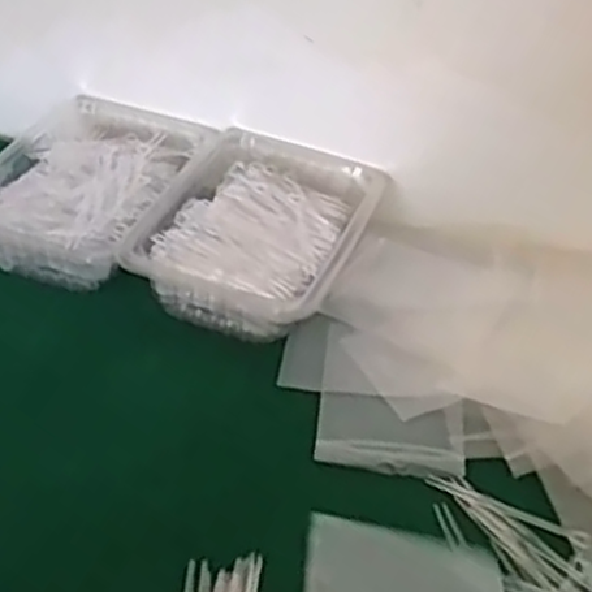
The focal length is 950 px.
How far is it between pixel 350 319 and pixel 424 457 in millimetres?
119

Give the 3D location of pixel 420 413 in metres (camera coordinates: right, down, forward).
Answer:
(0.071, 0.067, 0.552)

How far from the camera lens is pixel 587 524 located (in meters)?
0.500

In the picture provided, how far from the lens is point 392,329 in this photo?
1.990 feet

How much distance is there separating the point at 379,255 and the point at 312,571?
0.301 metres

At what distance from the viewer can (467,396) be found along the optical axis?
1.830 ft

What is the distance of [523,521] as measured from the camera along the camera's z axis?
505 millimetres

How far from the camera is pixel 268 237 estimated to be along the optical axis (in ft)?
1.994

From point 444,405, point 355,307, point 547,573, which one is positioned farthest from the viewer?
point 355,307

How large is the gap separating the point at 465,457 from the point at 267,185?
9.14 inches

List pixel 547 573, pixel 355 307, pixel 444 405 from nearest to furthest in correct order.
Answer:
pixel 547 573
pixel 444 405
pixel 355 307

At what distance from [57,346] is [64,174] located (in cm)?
12.7

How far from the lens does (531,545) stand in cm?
49.5

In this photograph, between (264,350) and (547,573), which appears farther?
(264,350)

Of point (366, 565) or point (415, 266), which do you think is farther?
point (415, 266)

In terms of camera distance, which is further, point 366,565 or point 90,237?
point 90,237

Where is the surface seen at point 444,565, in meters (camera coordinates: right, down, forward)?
(0.064, 0.117, 0.425)

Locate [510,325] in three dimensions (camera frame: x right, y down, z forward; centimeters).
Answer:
(13.1, 1.8, 58.8)

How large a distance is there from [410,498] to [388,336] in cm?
12.3

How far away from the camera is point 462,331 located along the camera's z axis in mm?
594

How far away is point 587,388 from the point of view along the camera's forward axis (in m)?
0.540

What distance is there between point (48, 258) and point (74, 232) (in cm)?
3.1

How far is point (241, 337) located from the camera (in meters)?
0.599
